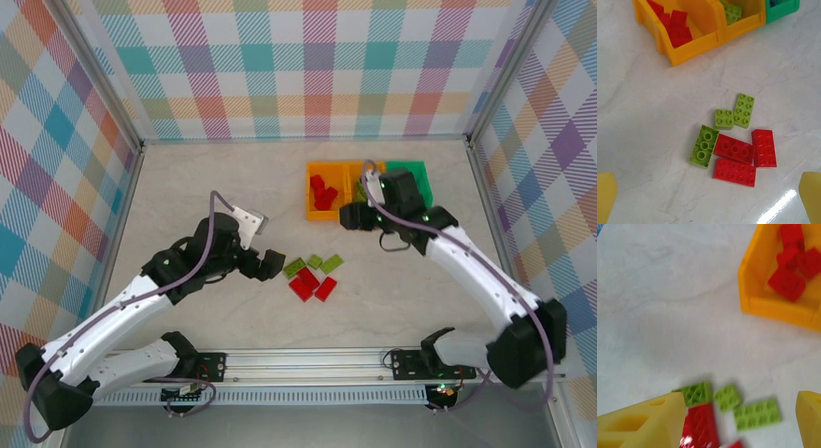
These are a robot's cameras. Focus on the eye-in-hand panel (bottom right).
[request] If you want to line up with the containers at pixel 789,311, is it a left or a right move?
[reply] right
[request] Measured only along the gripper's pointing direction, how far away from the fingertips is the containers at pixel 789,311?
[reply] 17.8 centimetres
